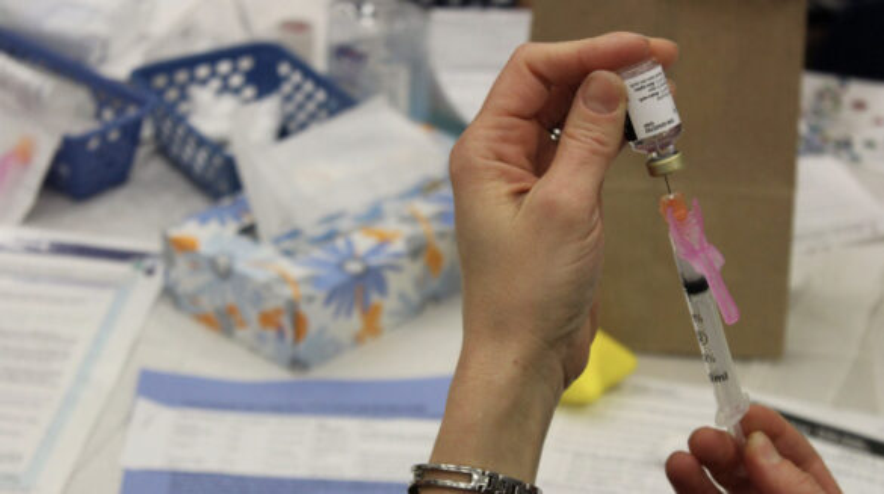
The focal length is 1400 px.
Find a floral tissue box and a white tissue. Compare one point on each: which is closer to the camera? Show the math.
Floral tissue box: at (316, 274), depth ~ 105.1 cm
White tissue: at (331, 165), depth ~ 117.1 cm
Depths: 105.1 < 117.1
Closer to the camera: floral tissue box
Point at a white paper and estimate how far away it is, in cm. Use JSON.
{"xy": [274, 444], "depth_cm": 101.3}
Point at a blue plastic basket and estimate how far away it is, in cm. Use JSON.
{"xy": [242, 83], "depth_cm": 134.3}
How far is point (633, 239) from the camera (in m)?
1.071
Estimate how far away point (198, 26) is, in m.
1.458
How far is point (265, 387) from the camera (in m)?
1.064
